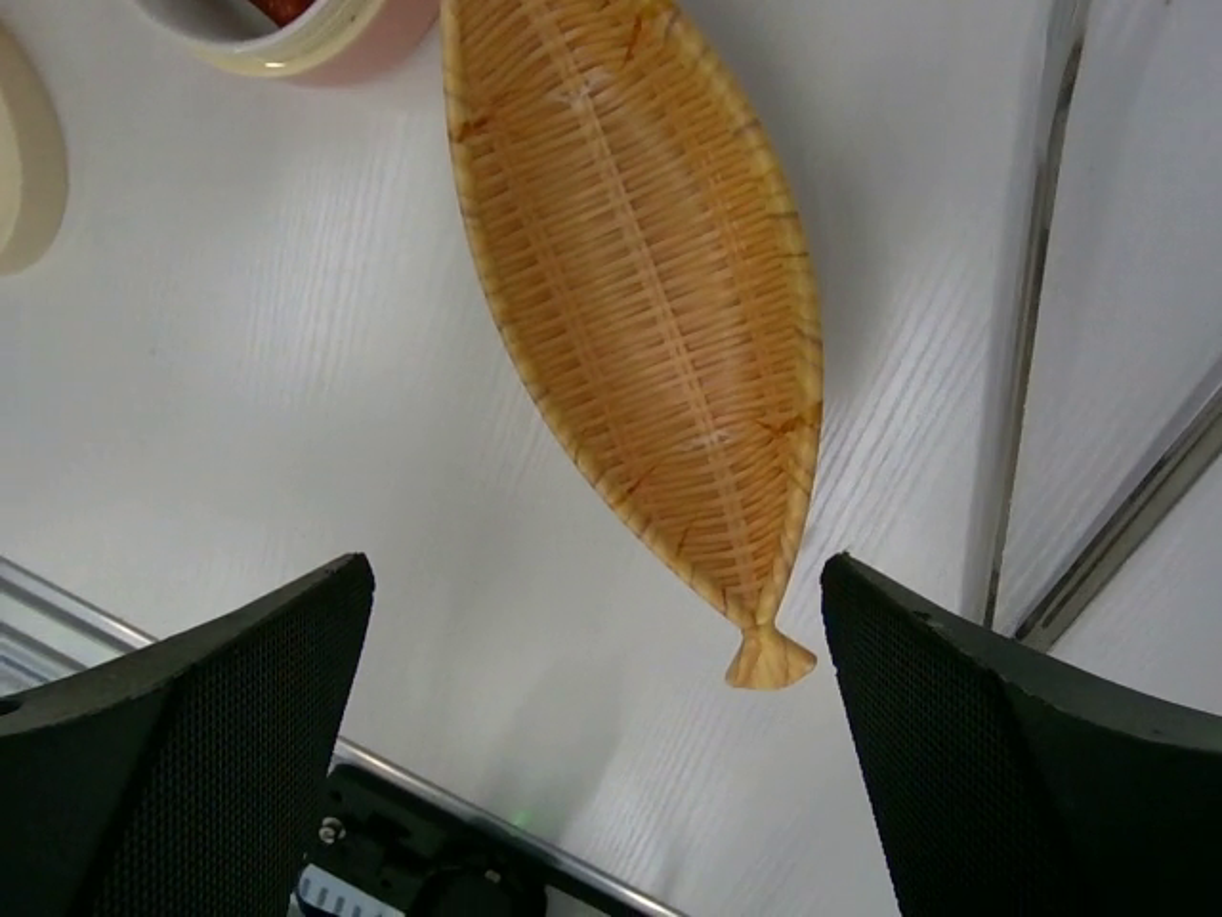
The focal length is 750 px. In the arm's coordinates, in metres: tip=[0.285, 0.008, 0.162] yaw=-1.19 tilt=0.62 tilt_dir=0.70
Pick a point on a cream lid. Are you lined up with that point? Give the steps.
Cream lid: pixel (31, 142)
Where the gripper would land if lowered vertically: (680, 416)
Offset right in the image: about -0.272 m
Offset up in the image: about 0.101 m
Image right, in the arm's axes = (cos(yaw), sin(yaw)) = (cos(-1.19), sin(-1.19)) = (0.372, -0.928)
Image up, in the arm's axes = (-sin(yaw), cos(yaw)) = (0.928, 0.372)
Move = offset right * image right + offset up * image up = -0.272 * (0.372, -0.928) + 0.101 * (0.928, 0.372) = (-0.007, 0.290) m
New position = tip + move = (0.285, 0.008) + (-0.007, 0.290) = (0.278, 0.298) m
Distance to move = sqrt((-0.007)^2 + 0.290^2) = 0.290 m
Lined up (within 0.02 m)? 0.290 >= 0.02, so no
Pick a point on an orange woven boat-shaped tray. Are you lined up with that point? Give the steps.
Orange woven boat-shaped tray: pixel (634, 230)
Where the gripper would land if lowered vertically: (680, 416)
Offset right in the image: about -0.018 m
Offset up in the image: about 0.066 m
Image right, in the arm's axes = (cos(yaw), sin(yaw)) = (cos(-1.19), sin(-1.19)) = (0.372, -0.928)
Image up, in the arm's axes = (-sin(yaw), cos(yaw)) = (0.928, 0.372)
Move = offset right * image right + offset up * image up = -0.018 * (0.372, -0.928) + 0.066 * (0.928, 0.372) = (0.055, 0.041) m
New position = tip + move = (0.285, 0.008) + (0.055, 0.041) = (0.340, 0.049) m
Distance to move = sqrt(0.055^2 + 0.041^2) = 0.069 m
Lined up (within 0.02 m)? 0.069 >= 0.02, so no
